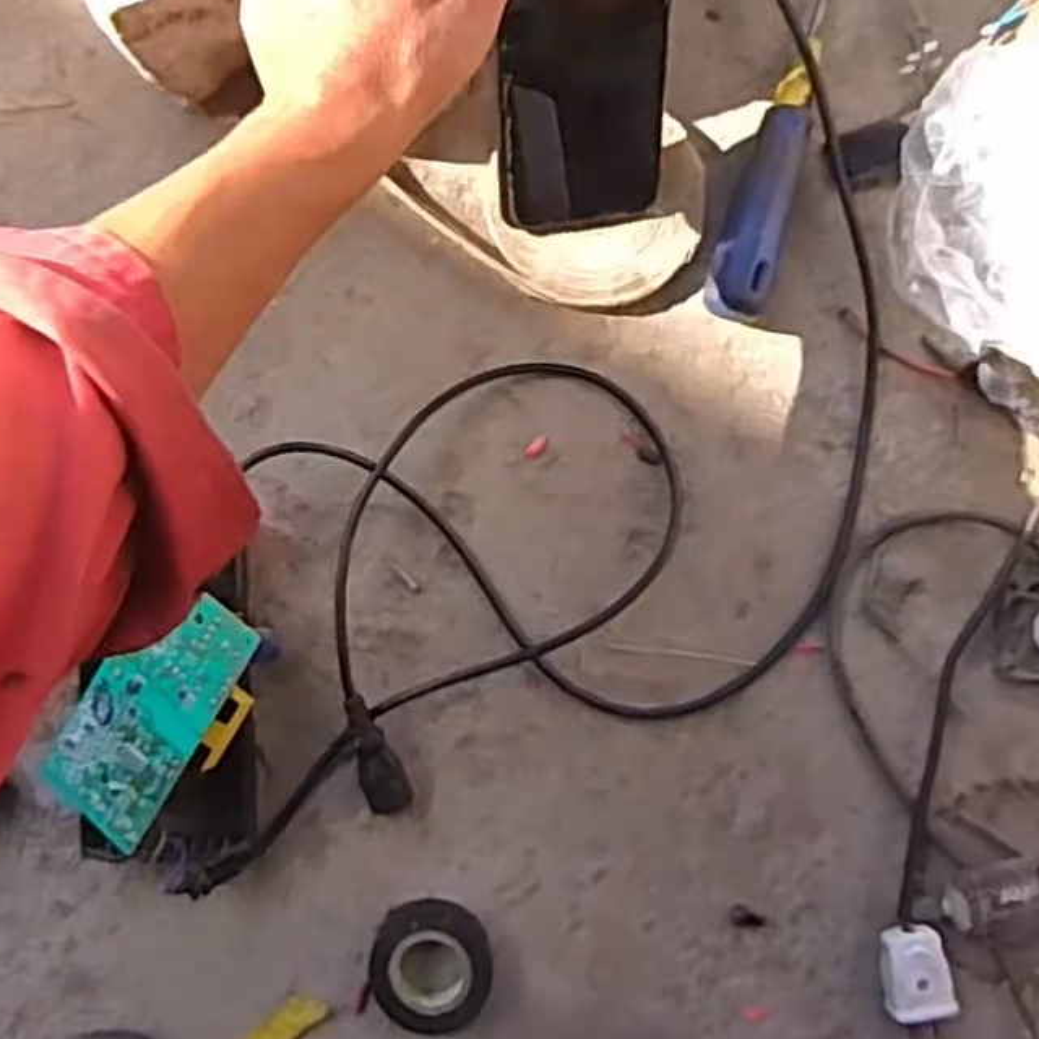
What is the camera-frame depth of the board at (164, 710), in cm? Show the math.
Edge pixels: (217, 600), (78, 818)
Real size parallel to the image plane ≈ 12.5 cm
Apparent size = √((217 − 78)² + (818 − 600)²) = 259 px
Focal length ≈ 1090 px
Distance from the camera = focal length × real size ÷ apparent size = 1090 × 12.5 ÷ 259 = 52.6 cm
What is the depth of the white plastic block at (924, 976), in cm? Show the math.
Edge pixels: (919, 924), (919, 1027)
Real size parallel to the image plane ≈ 5.1 cm
Apparent size = 1027 − 924 = 103 px
Distance from the camera = focal length × real size ÷ apparent size = 1090 × 5.1 ÷ 103 = 54.0 cm
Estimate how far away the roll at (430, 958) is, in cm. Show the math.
Edge pixels: (430, 897), (430, 1037)
Real size parallel to the image plane ≈ 7.1 cm
Apparent size = 1037 − 897 = 140 px
Distance from the camera = focal length × real size ÷ apparent size = 1090 × 7.1 ÷ 140 = 55.3 cm
